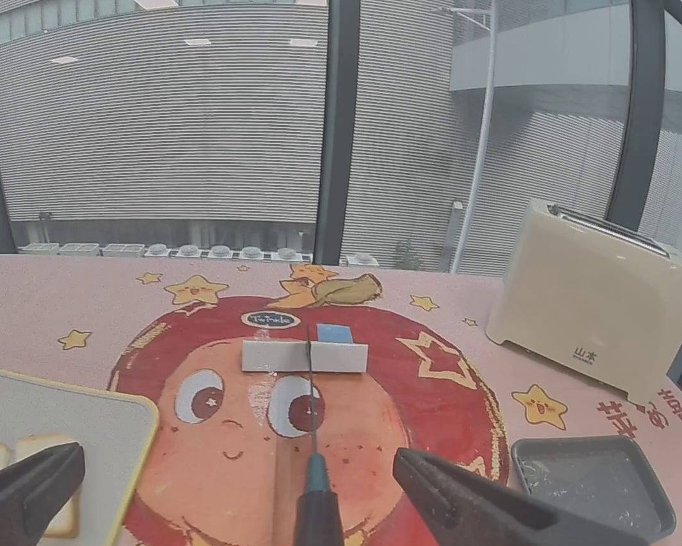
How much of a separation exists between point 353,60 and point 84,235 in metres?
1.23

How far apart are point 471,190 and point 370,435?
1.22 m

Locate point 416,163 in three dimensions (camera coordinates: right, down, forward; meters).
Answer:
(0.280, -0.385, 1.195)

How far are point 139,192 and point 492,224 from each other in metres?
1.40

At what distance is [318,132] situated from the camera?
1139mm

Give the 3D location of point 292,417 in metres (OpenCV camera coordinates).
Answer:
(-0.035, 0.115, 0.249)

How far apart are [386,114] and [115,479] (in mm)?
1195

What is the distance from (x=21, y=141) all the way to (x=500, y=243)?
202.2 centimetres

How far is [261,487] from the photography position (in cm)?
18.8

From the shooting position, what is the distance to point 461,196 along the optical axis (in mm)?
1283

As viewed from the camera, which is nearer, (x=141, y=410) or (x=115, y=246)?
(x=141, y=410)

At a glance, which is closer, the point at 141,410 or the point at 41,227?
the point at 141,410

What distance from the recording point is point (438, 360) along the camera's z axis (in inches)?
13.83

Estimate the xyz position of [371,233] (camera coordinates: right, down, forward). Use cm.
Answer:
(11.8, -14.5, 127.5)

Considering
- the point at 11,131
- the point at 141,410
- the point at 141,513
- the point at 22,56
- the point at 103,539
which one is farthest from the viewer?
the point at 11,131

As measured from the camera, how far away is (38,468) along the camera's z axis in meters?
0.05

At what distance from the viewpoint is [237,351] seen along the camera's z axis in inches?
12.12

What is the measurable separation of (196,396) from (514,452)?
0.26 meters

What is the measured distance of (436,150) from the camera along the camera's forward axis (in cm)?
119.1

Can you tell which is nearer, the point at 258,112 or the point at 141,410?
the point at 141,410

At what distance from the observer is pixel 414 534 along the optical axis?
17.9 centimetres

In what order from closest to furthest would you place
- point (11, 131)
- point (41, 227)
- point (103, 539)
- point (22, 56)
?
point (103, 539) → point (22, 56) → point (11, 131) → point (41, 227)

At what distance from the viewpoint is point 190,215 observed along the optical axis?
1.18 m
